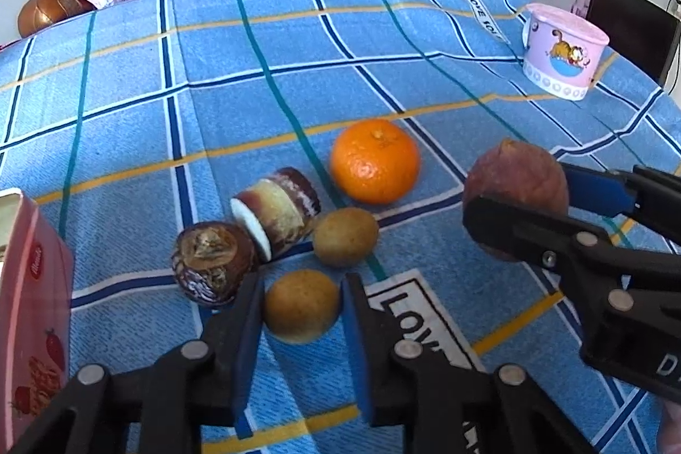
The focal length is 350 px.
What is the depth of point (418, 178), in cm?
19.1
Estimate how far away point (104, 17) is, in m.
0.277
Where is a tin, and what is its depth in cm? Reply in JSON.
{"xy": [28, 257], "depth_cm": 10.8}
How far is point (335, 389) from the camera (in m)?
0.112
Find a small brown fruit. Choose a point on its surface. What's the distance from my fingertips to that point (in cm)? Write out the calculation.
Where the fingertips would meet: pixel (300, 286), depth ≈ 13.1 cm
Small brown fruit: pixel (302, 305), depth ≈ 10.5 cm
Ahead = object depth - fingertip depth = 10.5 - 13.1 = -2.6 cm
Right of the fingertips ≈ 0.0 cm
Down from the fingertips ≈ -0.1 cm
Straight-line distance = sqrt(ahead^2 + right^2 + down^2) = sqrt((-2.6)^2 + 0.0^2 + (-0.1)^2) = 2.6 cm
